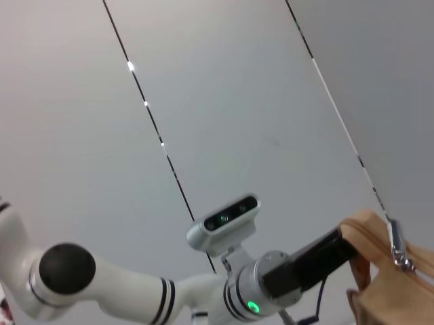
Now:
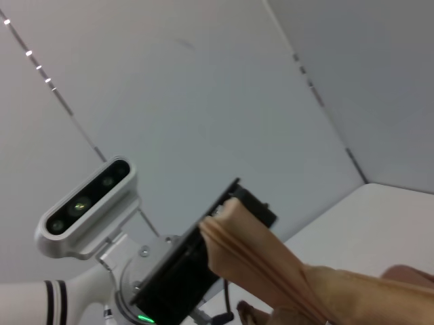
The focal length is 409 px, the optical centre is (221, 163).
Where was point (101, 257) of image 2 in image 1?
[226, 258]
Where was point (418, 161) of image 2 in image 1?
out of view
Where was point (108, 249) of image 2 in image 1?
[230, 255]
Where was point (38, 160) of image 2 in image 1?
[147, 220]
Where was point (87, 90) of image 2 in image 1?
[197, 172]
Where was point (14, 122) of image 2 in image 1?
[138, 187]
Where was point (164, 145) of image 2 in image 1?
hidden
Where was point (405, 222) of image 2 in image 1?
out of view
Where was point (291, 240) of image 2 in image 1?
out of view
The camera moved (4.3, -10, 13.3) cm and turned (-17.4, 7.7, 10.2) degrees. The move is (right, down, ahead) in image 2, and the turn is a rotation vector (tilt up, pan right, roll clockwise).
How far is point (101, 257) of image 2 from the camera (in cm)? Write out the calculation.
In image 1: (226, 258)
Lens distortion: small
Corrected for the turn = (226, 258) rotated by (17.4, -7.7, -10.2) degrees = (177, 135)
Parallax in y = 135 − 257 = -122 px
Pixels from centre = 135 − 163 = -28 px
Depth = (focal length × move down − pixels from centre × move ahead) ÷ parallax = (409 × (-10) − (-28) × 13.3) ÷ (-122) = (-4090 − (-372.4)) ÷ (-122) = -3717.6 ÷ (-122) = 30.5 cm
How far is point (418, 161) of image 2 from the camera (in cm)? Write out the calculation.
In image 1: out of view, so can't triangulate
Depth ≈ 65.1 cm
